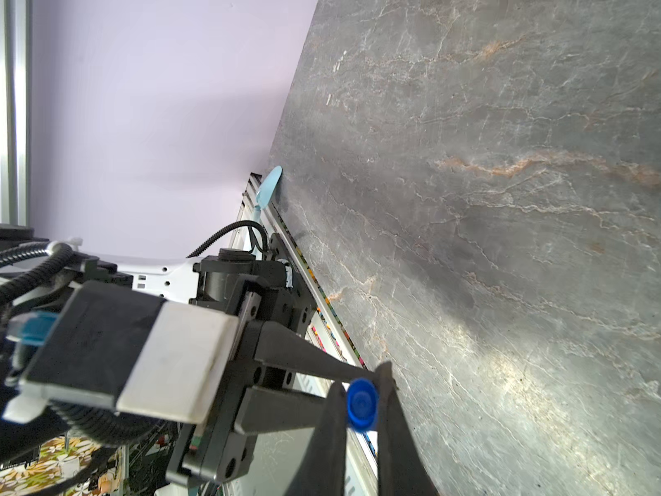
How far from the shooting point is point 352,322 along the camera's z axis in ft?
1.23

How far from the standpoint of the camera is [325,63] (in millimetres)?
477

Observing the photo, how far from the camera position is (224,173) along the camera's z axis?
2.268ft

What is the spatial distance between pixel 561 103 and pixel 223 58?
1.878ft

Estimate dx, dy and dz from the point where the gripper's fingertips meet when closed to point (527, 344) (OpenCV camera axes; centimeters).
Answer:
(14.5, 2.3, 10.9)

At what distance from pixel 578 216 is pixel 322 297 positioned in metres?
0.33

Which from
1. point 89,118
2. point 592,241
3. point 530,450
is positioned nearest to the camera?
point 592,241

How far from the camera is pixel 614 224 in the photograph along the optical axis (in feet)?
0.54

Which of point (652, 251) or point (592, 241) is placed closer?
point (652, 251)

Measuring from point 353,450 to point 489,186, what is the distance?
0.33 meters

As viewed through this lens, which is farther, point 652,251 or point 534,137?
point 534,137

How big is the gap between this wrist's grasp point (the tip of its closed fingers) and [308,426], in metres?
0.07

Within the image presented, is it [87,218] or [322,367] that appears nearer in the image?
[322,367]

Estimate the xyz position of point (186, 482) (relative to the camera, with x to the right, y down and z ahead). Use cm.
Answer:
(-6.7, 10.3, 14.3)

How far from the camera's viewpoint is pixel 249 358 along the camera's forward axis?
0.515ft

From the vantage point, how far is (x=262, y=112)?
0.63m

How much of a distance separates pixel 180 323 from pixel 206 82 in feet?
1.99

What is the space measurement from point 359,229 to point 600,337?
0.26m

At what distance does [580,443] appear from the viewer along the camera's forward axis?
176 mm

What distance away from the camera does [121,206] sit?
65.0 cm

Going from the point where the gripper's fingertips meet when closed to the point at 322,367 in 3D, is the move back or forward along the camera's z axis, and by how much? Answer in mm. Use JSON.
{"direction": "forward", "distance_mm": 62}

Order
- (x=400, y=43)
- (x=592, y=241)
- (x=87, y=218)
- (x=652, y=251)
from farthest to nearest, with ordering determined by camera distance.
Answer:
1. (x=87, y=218)
2. (x=400, y=43)
3. (x=592, y=241)
4. (x=652, y=251)

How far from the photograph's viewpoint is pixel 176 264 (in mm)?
418

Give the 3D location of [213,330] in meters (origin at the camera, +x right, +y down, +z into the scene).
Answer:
(-0.038, 0.025, 0.097)

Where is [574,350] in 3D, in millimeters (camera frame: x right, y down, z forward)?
(172, 68, 180)

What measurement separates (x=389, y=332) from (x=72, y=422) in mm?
273

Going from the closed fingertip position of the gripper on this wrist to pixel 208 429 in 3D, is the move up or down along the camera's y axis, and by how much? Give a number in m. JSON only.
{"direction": "down", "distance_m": 0.036}
